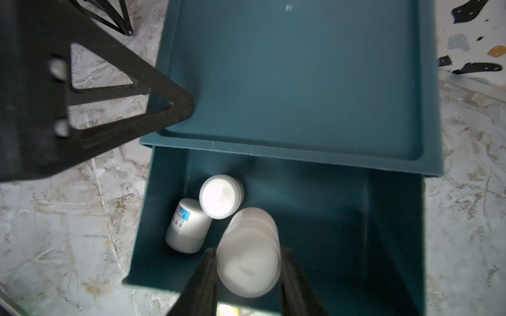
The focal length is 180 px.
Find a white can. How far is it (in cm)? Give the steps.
Pixel: (249, 237)
Endpoints: (216, 254), (280, 251)
Size in the image = sqrt((280 - 216)^2 + (254 - 251)^2) = 64 px
Actual size: about 3.1 cm
Depth = focal length * actual size / size in the image = 180 * 3.1 / 64 = 8.7 cm
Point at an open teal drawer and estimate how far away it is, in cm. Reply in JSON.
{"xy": [384, 246], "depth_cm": 13.7}
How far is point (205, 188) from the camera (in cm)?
14.6
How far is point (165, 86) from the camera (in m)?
0.098
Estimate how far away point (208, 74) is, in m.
0.124
